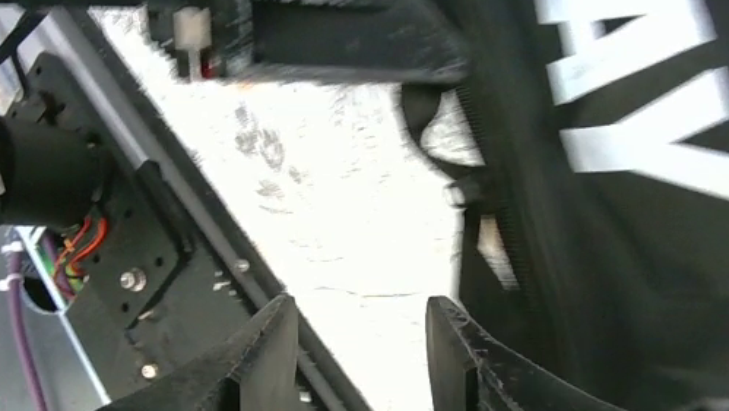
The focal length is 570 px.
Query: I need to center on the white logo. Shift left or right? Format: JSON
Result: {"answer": "right"}
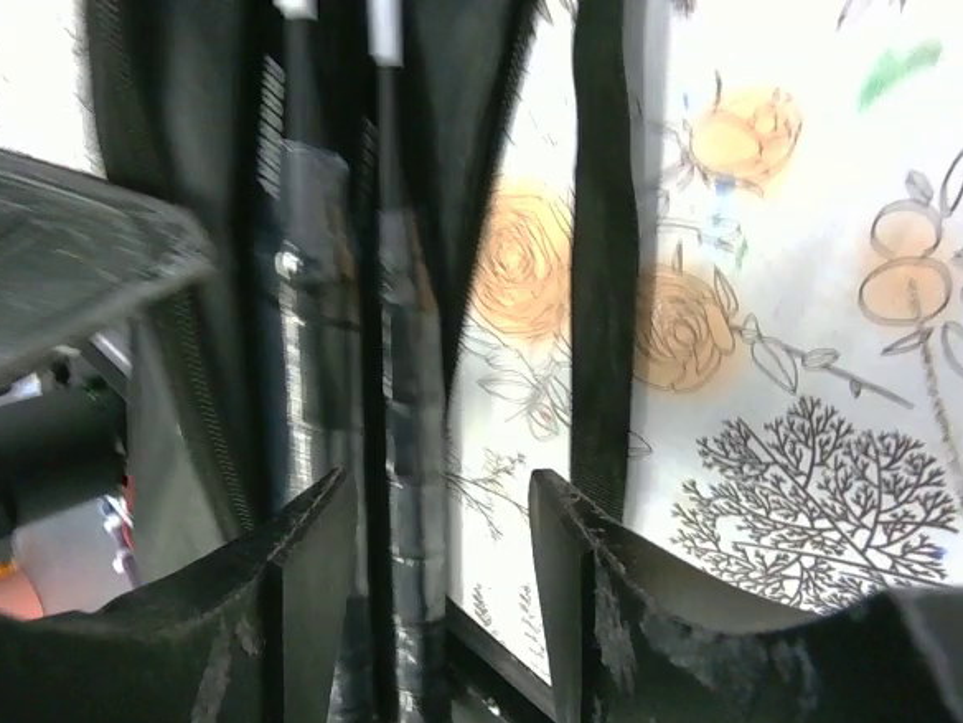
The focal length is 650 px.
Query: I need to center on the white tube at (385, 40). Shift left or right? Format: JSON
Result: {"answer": "left"}
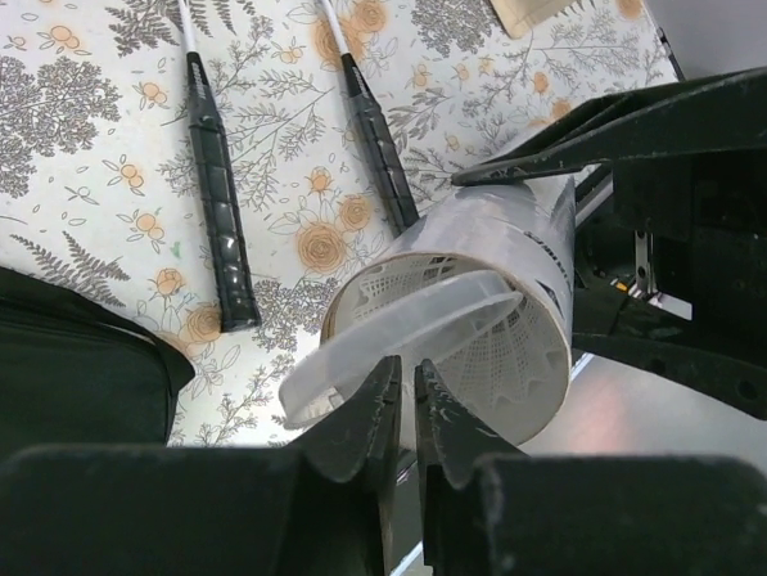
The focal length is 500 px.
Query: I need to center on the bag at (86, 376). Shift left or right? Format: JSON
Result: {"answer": "left"}
